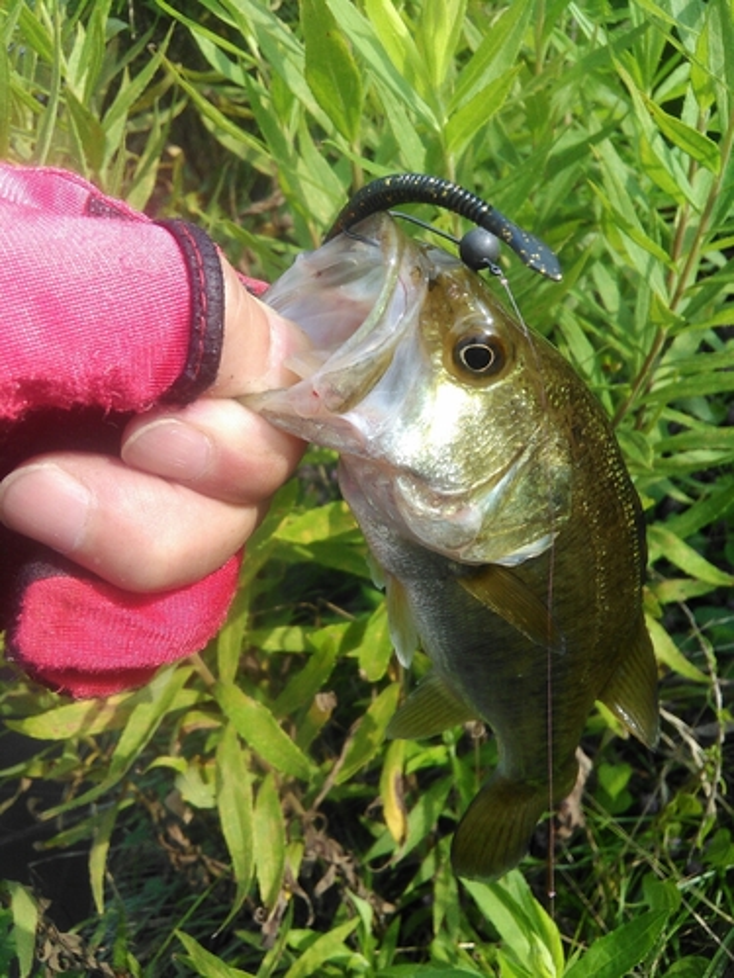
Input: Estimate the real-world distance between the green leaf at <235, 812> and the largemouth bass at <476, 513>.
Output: ~162 millimetres
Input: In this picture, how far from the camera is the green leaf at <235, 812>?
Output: ~509 millimetres
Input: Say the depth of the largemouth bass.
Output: ~400 millimetres
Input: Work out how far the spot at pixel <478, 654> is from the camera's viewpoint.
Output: ~437 millimetres
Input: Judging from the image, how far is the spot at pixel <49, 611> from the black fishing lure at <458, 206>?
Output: ~148 millimetres
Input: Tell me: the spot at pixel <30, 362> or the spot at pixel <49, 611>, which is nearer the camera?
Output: The spot at pixel <30, 362>
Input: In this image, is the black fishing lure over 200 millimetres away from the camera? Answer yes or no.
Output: Yes
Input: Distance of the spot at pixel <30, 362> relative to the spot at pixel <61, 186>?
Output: ~62 millimetres
